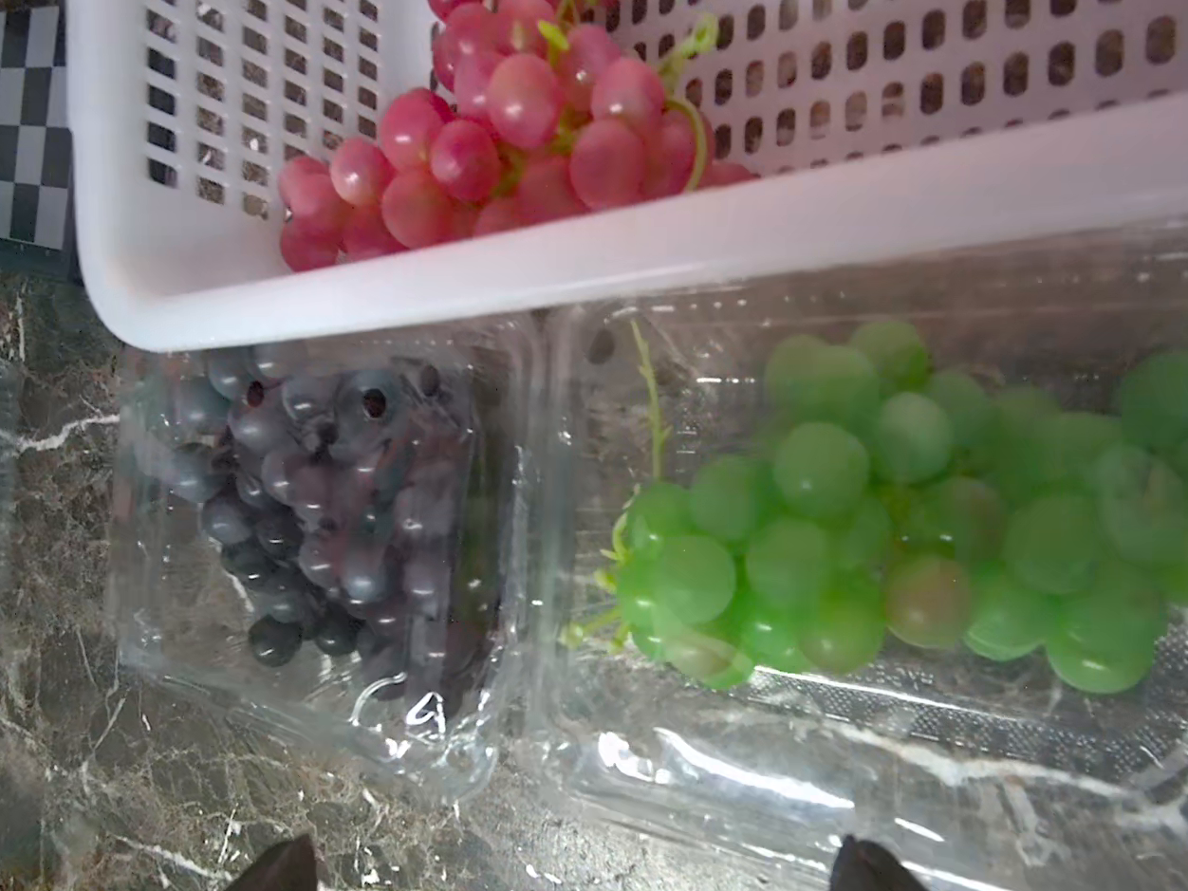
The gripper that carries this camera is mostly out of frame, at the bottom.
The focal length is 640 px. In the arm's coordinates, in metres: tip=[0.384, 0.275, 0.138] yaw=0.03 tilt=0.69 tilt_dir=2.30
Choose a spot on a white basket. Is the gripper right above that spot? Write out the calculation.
White basket: pixel (249, 38)
Where the gripper would land: (750, 696)
Offset right in the picture ≈ -0.151 m
Offset up in the picture ≈ 0.204 m
Picture right, in the arm's axes = (cos(yaw), sin(yaw)) = (cos(0.03), sin(0.03)) = (1.000, 0.030)
Picture up, in the arm's axes = (-sin(yaw), cos(yaw)) = (-0.030, 1.000)
Move = offset right × picture right + offset up × picture up = -0.151 × (1.000, 0.030) + 0.204 × (-0.030, 1.000) = (-0.157, 0.199) m
New position = tip + move = (0.384, 0.275) + (-0.157, 0.199) = (0.227, 0.474) m
Distance to move = √((-0.157)² + 0.199²) = 0.253 m
Lined up (within 0.02 m)? 0.253 ≥ 0.02, so no
